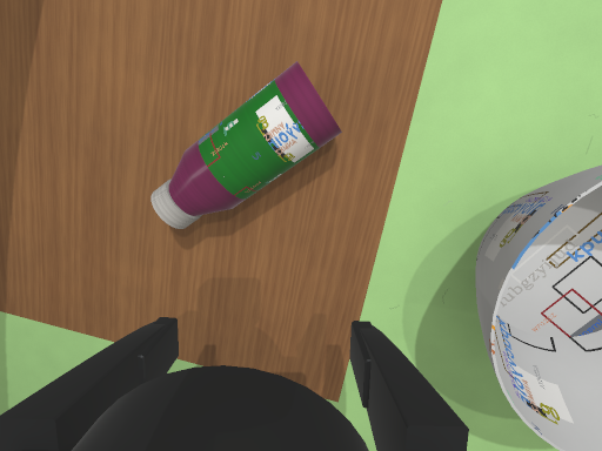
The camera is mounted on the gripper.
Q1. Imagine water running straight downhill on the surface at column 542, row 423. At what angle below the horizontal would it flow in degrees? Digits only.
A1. 81

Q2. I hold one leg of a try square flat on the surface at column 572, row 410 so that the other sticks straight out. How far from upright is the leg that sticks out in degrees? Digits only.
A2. 75

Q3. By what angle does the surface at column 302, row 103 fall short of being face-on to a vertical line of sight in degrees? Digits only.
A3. 3

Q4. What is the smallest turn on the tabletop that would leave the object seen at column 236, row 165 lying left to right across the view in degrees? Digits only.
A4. 34

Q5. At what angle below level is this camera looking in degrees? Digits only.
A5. 74

